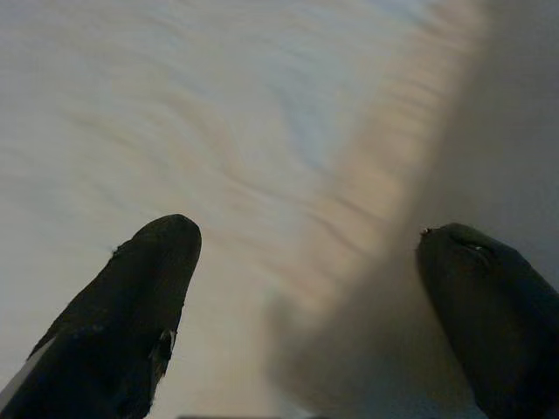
Between point (328,161) and point (371,239), the one closer to the camera is point (371,239).
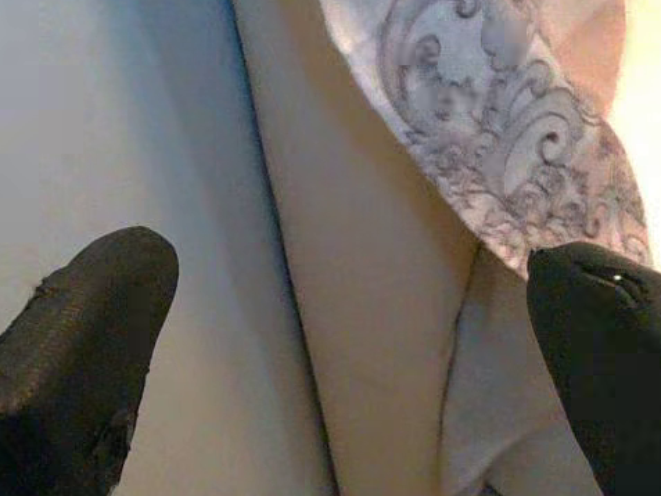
Between point (49,184) and point (430,395), the one closer to the camera is point (49,184).
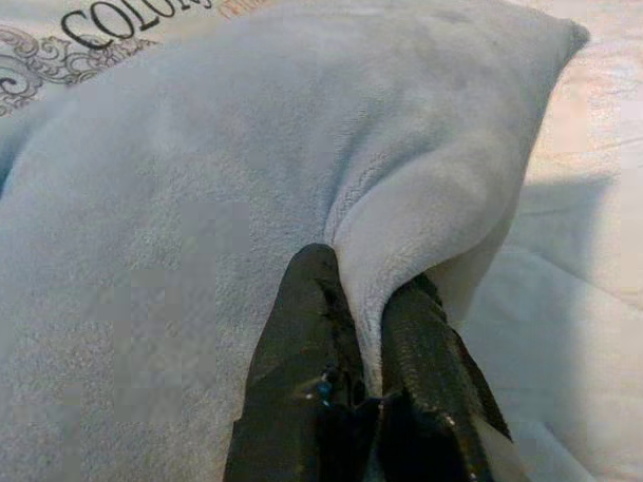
Between point (111,12) and point (29,417), the one closer to the camera is point (29,417).
